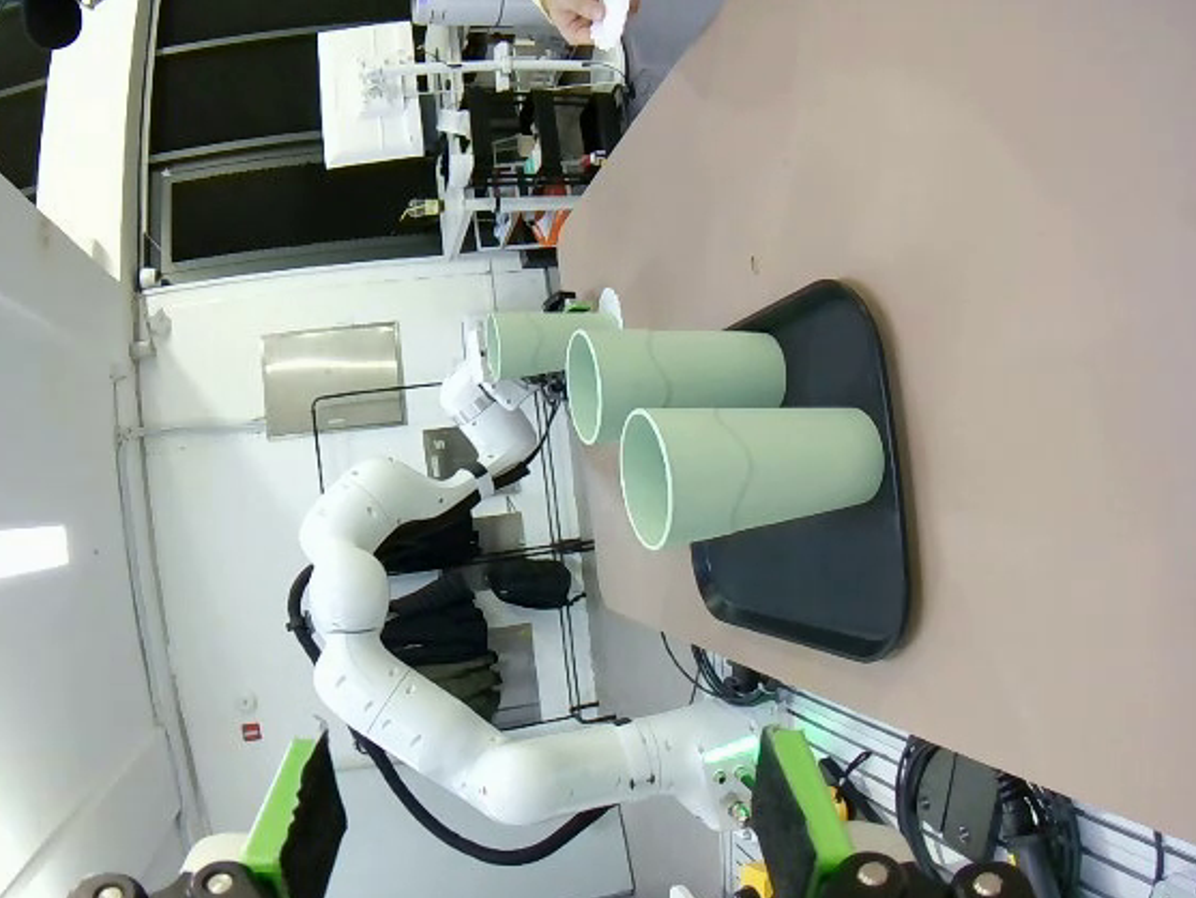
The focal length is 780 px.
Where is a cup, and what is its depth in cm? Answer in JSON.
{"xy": [728, 469], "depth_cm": 43.8}
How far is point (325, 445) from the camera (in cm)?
413.5
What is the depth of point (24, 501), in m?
2.433
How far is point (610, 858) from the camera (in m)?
4.562
